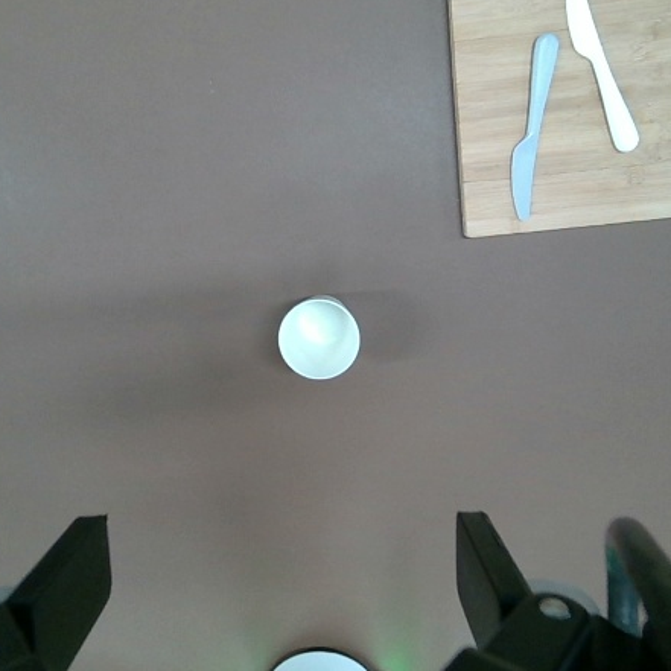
What's the lateral misalignment of the white cup at 320,340 relative to the jaws? I need it in centimeters. 1.4 cm to the right
How far forward, along the gripper's axis, is the white cup at 320,340 from the tips of the jaws? I need it in centimeters. about 41.7 cm
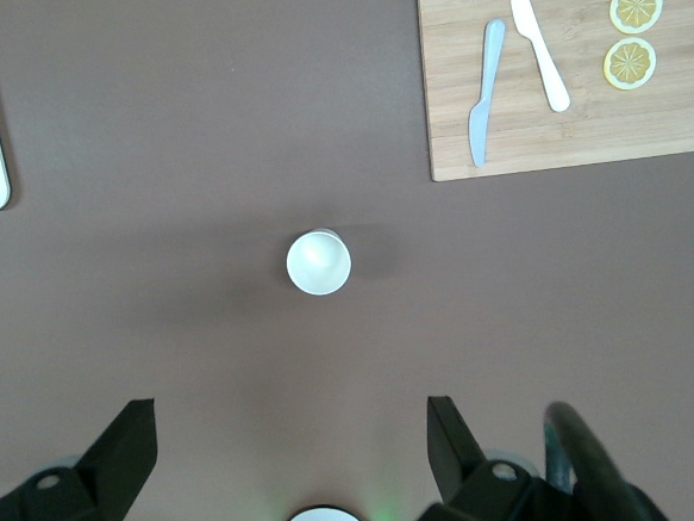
What's the lateral misalignment of the white cup at 317,255 relative to the jaws? I need it in centimeters. 0.9 cm to the right
How far forward, along the gripper's axis, is the white cup at 317,255 from the tips of the jaws? I need it in centimeters. about 41.6 cm
